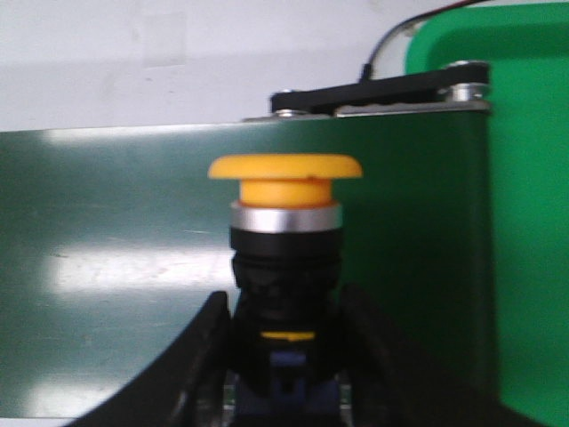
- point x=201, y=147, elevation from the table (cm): 6.4
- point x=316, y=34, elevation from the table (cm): 0.0
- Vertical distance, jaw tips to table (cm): 16.2
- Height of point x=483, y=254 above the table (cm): 5.7
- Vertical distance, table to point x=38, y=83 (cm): 0.0
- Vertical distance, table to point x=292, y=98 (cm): 4.2
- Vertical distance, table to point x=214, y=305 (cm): 18.1
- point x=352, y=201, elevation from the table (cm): 6.1
